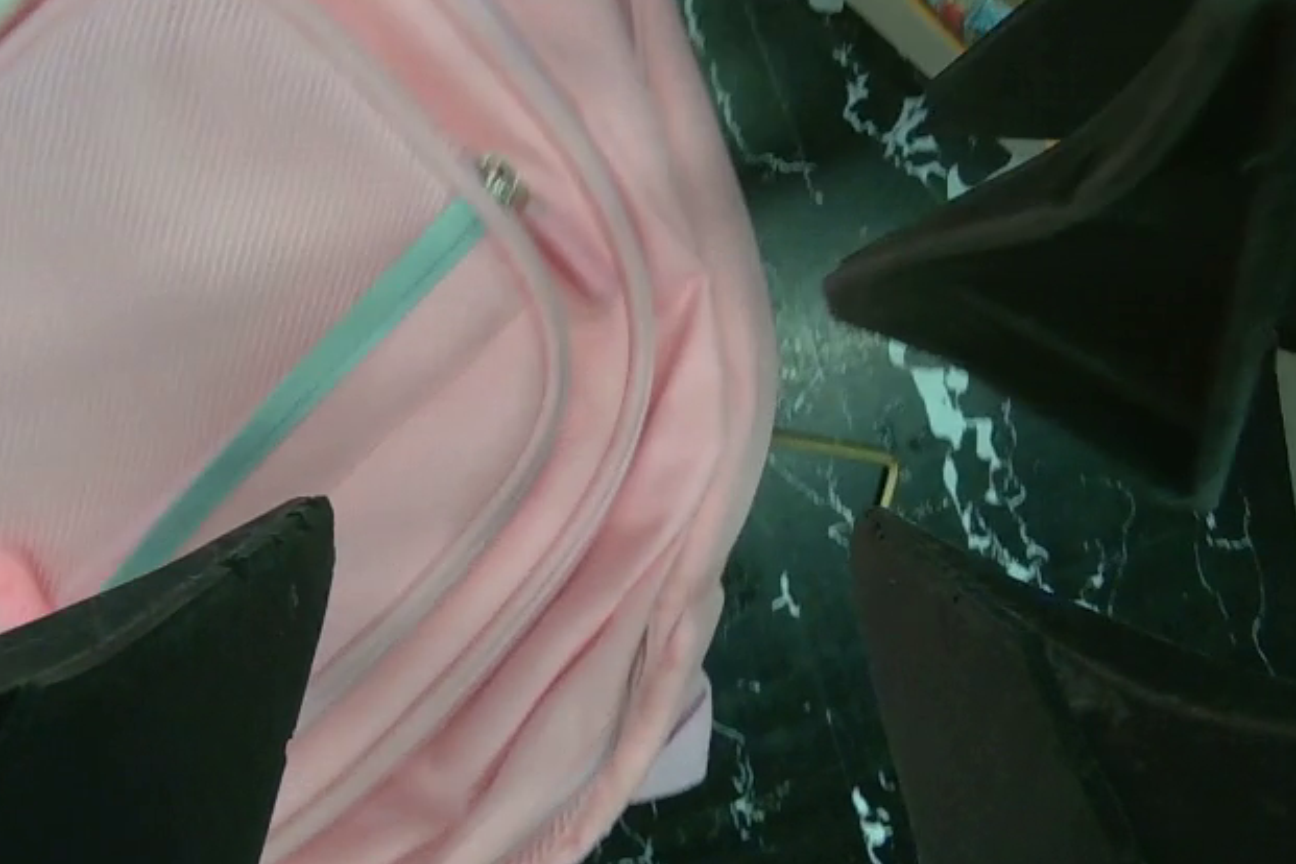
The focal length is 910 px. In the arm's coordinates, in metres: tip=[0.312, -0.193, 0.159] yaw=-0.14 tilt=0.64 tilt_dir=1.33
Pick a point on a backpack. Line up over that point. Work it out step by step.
Backpack: at (295, 236)
Going straight down, the gripper lands at: (569, 416)
Error right in the image ~ -0.061 m
Error up in the image ~ 0.044 m
Image right, in the arm's axes = (cos(yaw), sin(yaw)) = (cos(-0.14), sin(-0.14)) = (0.990, -0.140)
Image up, in the arm's axes = (-sin(yaw), cos(yaw)) = (0.140, 0.990)
Move = error right * image right + error up * image up = -0.061 * (0.990, -0.140) + 0.044 * (0.140, 0.990) = (-0.054, 0.052) m
Target = tip + move = (0.312, -0.193) + (-0.054, 0.052) = (0.258, -0.141) m
Length of the move = sqrt((-0.054)**2 + 0.052**2) = 0.075 m
Lined up to begin with (within 0.02 m)? 0.075 >= 0.02, so no
